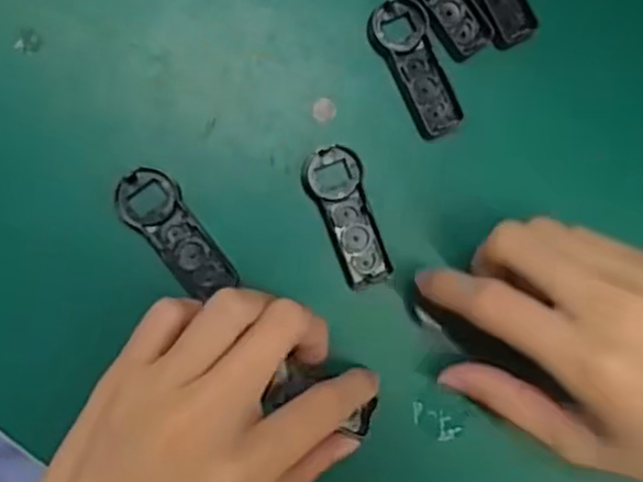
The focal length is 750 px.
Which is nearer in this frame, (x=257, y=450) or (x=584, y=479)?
(x=257, y=450)

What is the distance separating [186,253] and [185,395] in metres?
0.06

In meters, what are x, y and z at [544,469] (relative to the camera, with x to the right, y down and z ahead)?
(0.091, 0.092, 0.306)

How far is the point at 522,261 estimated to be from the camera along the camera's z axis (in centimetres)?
24.9

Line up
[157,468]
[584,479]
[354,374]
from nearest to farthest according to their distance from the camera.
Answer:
[157,468] < [354,374] < [584,479]

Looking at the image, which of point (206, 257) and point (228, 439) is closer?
point (228, 439)

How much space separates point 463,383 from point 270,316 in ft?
0.26

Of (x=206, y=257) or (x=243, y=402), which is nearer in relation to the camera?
(x=243, y=402)

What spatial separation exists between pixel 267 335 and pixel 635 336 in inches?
4.56

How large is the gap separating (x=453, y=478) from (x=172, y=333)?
12.9 centimetres

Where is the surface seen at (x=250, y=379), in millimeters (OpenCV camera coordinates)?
(-22, 43, 244)

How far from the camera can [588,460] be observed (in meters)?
0.26

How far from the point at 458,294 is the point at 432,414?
2.78 inches

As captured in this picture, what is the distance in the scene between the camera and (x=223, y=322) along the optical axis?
9.55 inches

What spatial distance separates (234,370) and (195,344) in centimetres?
1.5

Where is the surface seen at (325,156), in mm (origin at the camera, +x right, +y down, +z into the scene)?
(2, -33, 288)

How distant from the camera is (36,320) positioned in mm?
351

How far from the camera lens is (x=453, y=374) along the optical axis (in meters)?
0.28

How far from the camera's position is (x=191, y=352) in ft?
0.79

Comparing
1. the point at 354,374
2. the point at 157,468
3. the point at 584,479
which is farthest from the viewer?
the point at 584,479

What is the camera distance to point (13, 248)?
345 mm

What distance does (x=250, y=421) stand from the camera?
0.24 metres

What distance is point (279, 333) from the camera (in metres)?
0.25
